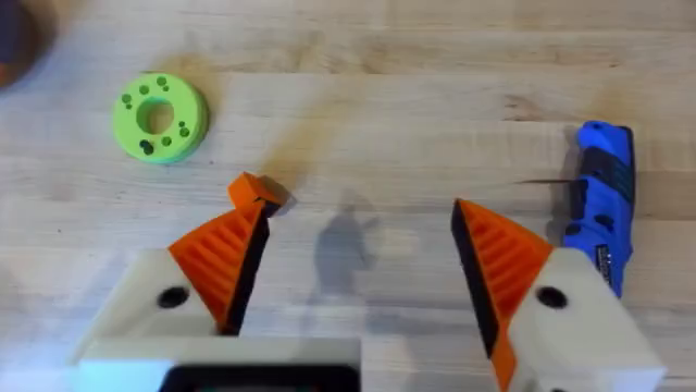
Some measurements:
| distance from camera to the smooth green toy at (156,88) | 0.39 metres |
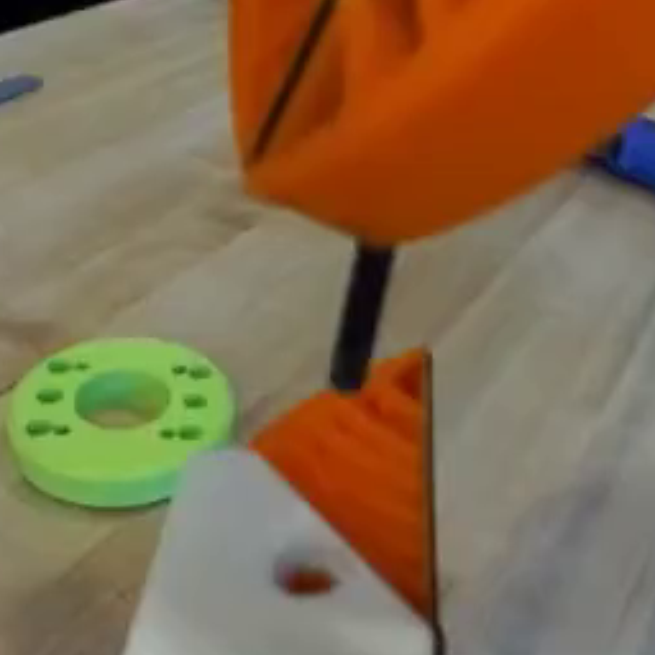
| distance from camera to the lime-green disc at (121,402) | 0.40 metres |
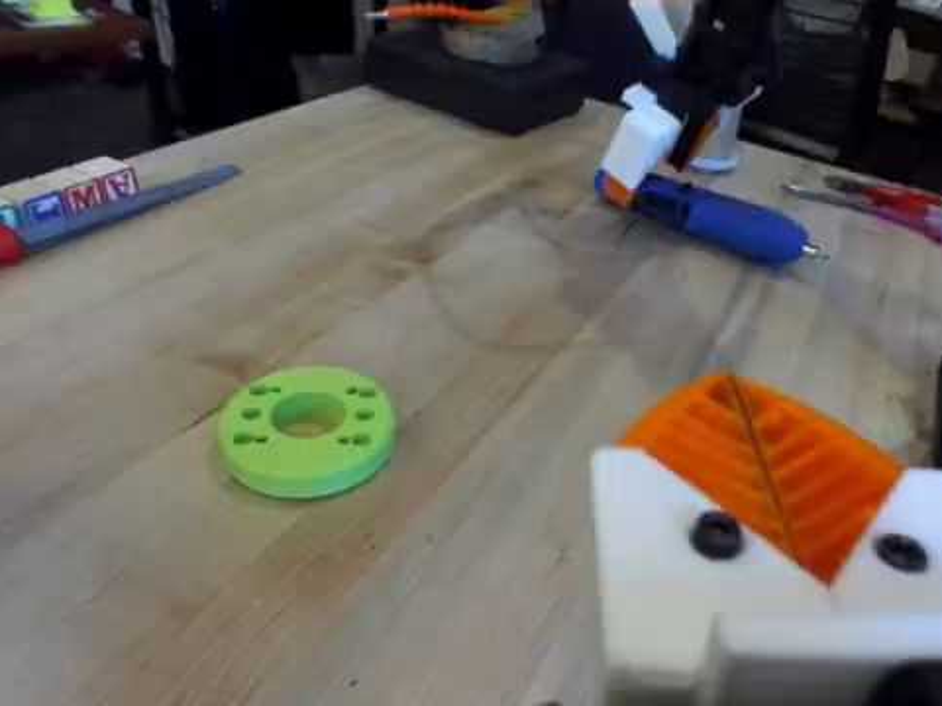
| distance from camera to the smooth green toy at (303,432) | 0.40 metres |
